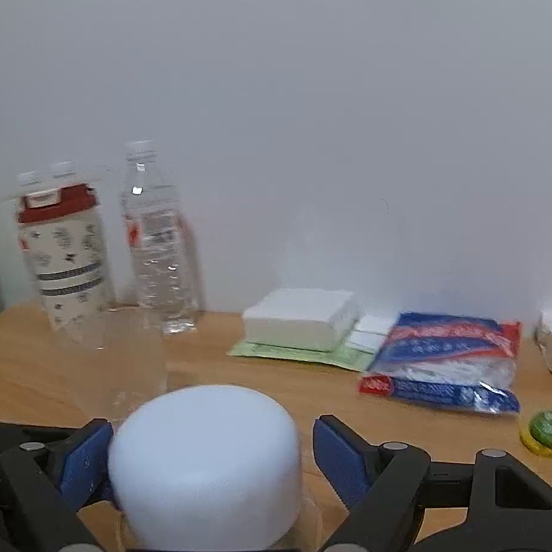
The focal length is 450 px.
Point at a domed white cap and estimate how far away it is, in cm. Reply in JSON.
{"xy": [207, 465], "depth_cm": 10.9}
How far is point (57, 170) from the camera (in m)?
0.553
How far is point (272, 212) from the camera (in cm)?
46.6
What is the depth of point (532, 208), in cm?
32.0
